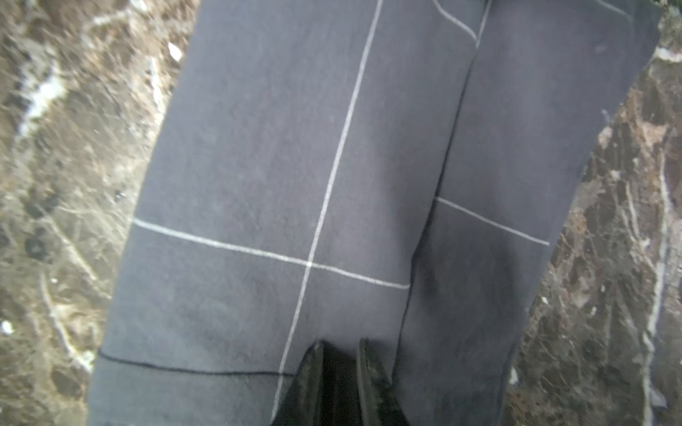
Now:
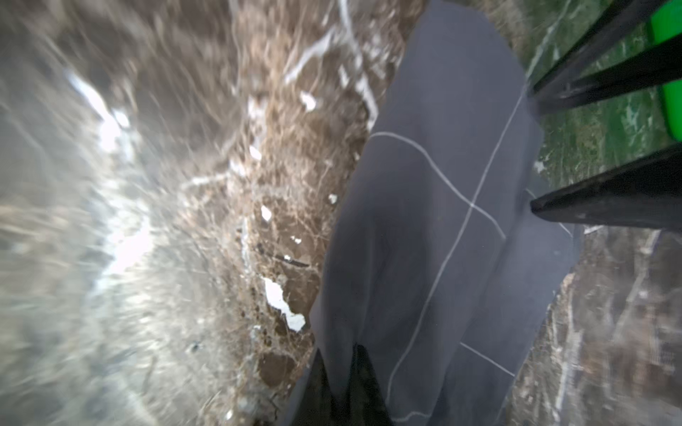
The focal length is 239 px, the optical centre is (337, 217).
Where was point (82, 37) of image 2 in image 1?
out of view
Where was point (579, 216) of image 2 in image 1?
moved
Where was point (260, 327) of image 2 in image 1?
hidden
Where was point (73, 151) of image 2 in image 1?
out of view
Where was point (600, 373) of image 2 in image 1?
out of view
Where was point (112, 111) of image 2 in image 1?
out of view
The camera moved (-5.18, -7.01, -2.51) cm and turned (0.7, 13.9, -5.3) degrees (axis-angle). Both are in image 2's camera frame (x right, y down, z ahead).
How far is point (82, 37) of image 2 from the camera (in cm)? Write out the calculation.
Same point in image 1: out of view, so can't triangulate
Depth by eye ~ 8.8 cm
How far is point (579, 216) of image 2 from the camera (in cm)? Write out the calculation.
Same point in image 1: it moved, so can't triangulate
Depth by eye ~ 10.3 cm
